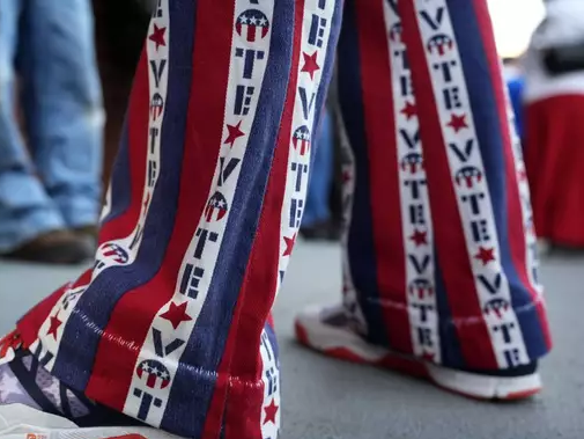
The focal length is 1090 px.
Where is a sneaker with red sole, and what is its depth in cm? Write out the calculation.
Location: (452, 380)
Endpoints: (295, 324), (538, 392)
Span in pixels = √((538 − 295)² + (392 − 324)²) = 252 px
Physical span ≈ 28.0 cm
Distance = focal length × physical span ÷ span in pixels = 1090 × 28.0 ÷ 252 = 121.1 cm
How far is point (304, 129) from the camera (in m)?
0.914
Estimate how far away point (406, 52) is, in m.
1.107
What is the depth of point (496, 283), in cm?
110.3
